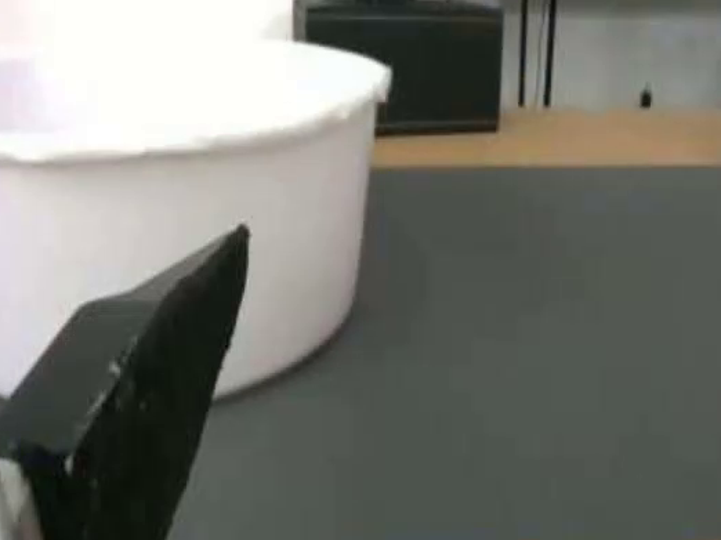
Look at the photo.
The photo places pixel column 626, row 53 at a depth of 302 cm.
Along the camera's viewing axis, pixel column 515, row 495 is 25 cm out.
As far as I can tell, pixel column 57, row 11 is 78 cm from the camera.
